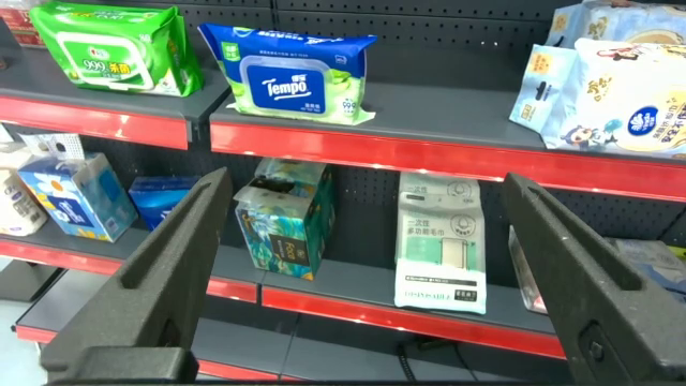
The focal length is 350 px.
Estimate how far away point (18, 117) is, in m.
0.510
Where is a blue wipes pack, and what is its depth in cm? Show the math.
Position in the image: (294, 73)
Edge pixels: (282, 117), (289, 33)
Apparent size = sqrt((289 - 282)^2 + (117 - 33)^2) = 84 px
Real size ≈ 9.8 cm
Depth = focal length * real size / apparent size = 350 * 9.8 / 84 = 40.8 cm
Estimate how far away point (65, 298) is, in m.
1.088
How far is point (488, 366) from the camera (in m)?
0.958
